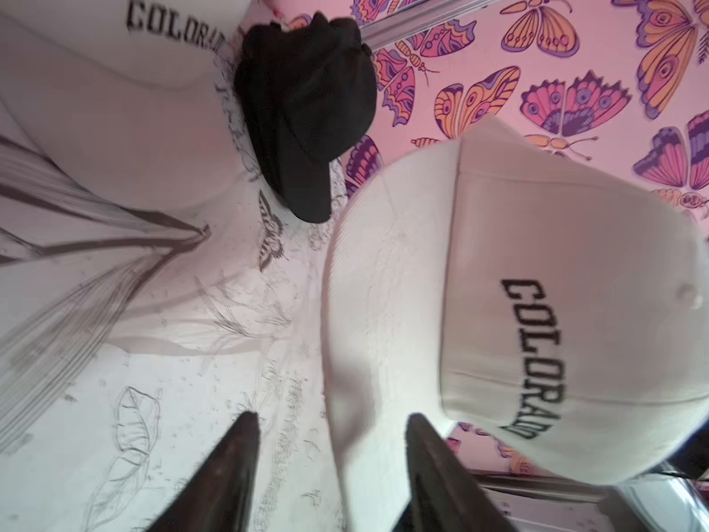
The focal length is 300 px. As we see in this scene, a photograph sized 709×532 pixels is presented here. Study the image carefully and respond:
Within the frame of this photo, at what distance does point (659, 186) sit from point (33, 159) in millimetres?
844

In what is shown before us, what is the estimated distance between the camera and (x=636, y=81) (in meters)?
0.551

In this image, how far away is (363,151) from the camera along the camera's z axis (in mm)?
693

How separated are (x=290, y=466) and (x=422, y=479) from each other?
0.998 feet

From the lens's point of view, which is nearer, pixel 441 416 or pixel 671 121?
pixel 441 416

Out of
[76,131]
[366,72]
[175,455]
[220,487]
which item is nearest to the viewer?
[220,487]

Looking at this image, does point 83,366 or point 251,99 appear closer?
point 83,366

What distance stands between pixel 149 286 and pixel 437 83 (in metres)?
0.646

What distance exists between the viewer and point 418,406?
0.124 meters

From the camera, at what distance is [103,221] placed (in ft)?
0.551

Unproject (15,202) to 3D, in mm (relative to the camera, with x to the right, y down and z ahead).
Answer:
(-162, -28, 131)

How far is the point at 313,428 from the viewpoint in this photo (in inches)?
15.44

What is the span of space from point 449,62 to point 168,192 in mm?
615

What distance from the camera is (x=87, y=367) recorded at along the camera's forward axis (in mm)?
154

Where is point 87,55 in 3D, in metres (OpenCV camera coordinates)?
(-0.162, -0.120, 0.168)

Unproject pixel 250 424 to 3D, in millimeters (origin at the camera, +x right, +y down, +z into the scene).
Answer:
(-30, 42, 84)

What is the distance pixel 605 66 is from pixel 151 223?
752mm

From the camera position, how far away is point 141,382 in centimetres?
18.2

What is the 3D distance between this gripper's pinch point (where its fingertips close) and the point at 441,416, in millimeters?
60

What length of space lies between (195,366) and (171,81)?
0.684 ft

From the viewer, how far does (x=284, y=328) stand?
0.351m

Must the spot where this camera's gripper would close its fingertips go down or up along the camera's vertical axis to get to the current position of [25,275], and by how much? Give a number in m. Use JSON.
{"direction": "up", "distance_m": 0.045}

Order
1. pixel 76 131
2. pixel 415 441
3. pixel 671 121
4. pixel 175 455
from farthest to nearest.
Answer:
pixel 671 121 → pixel 175 455 → pixel 76 131 → pixel 415 441

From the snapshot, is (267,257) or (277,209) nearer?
(267,257)

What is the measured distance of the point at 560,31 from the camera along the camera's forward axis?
0.559 metres

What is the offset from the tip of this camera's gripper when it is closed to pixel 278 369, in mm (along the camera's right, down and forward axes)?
(-79, 59, 233)

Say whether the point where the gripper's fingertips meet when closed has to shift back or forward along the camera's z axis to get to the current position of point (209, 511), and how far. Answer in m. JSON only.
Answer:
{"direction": "back", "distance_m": 0.039}
